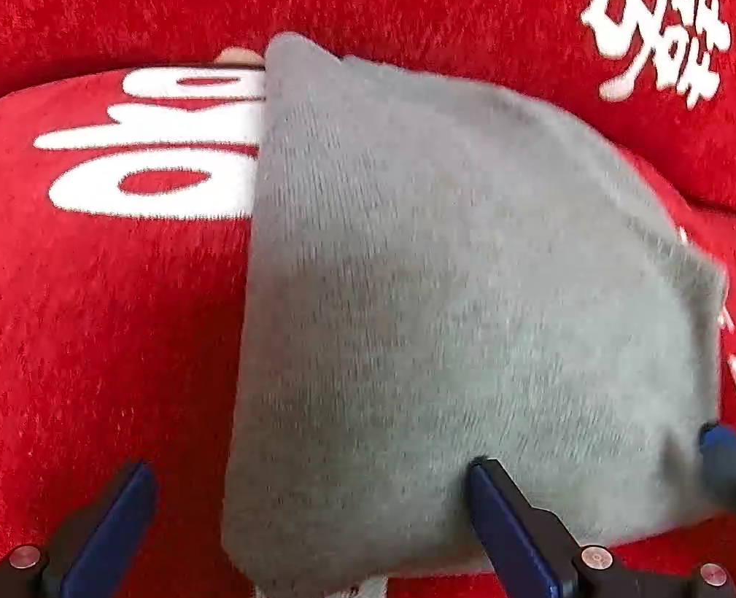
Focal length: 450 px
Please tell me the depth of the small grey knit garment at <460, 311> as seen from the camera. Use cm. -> Roughly 13.3 cm.
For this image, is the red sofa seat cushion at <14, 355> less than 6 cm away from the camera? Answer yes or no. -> No.
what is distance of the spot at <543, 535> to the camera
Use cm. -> Roughly 7.9 cm.
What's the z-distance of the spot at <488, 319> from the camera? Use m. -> Roughly 0.133 m.
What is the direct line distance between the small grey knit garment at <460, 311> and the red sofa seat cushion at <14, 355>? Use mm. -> Roughly 156 mm.
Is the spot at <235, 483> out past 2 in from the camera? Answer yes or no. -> Yes.
